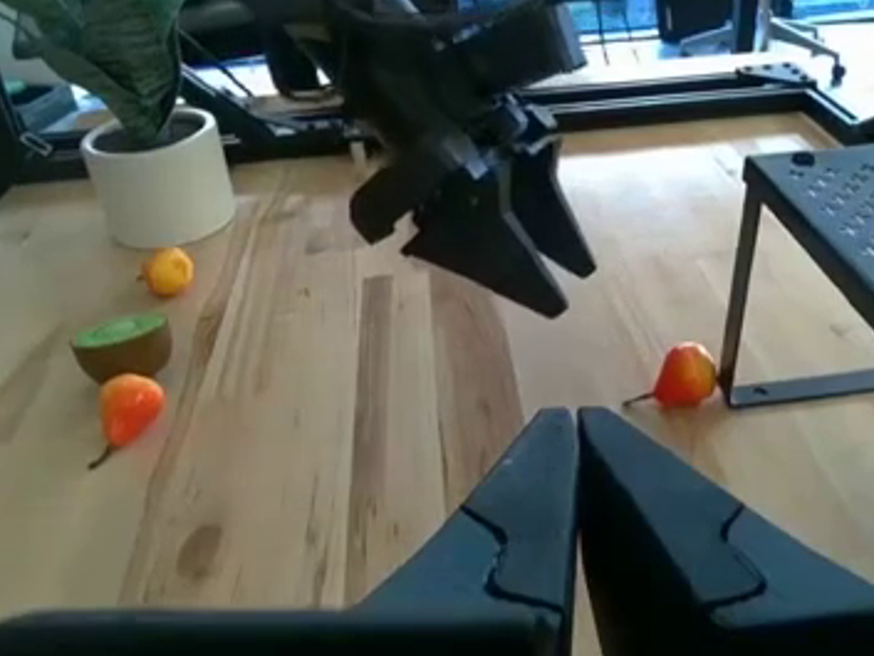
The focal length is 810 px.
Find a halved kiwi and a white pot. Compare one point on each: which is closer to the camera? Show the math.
Halved kiwi: at (122, 347), depth: about 43.0 cm
White pot: at (164, 189), depth: about 57.3 cm
Depths: 43.0 < 57.3
Closer: halved kiwi
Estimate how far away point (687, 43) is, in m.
3.376
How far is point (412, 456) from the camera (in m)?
0.398
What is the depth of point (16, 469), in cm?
40.3
